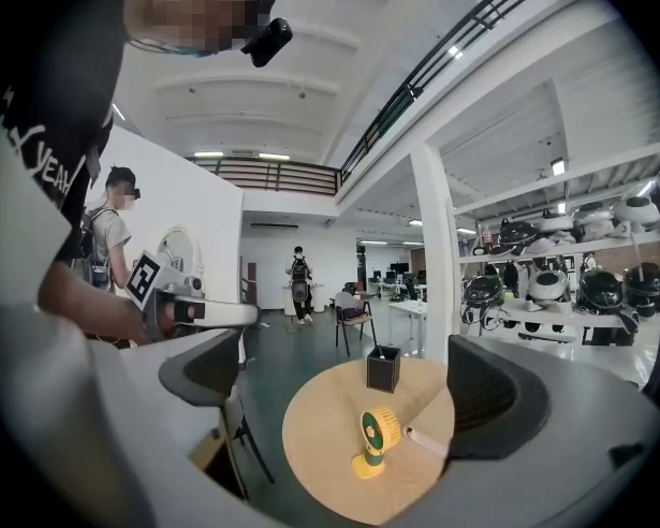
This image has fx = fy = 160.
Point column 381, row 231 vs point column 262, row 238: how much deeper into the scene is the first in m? 1.05 m.
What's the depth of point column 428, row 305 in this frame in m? 1.36 m.
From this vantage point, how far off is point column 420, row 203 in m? 1.41 m.
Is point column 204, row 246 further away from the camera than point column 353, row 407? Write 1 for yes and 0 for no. 1
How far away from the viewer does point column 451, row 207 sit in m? 1.19 m.
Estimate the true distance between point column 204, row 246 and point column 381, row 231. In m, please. 4.94 m.
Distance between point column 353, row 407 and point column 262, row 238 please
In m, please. 4.41 m.
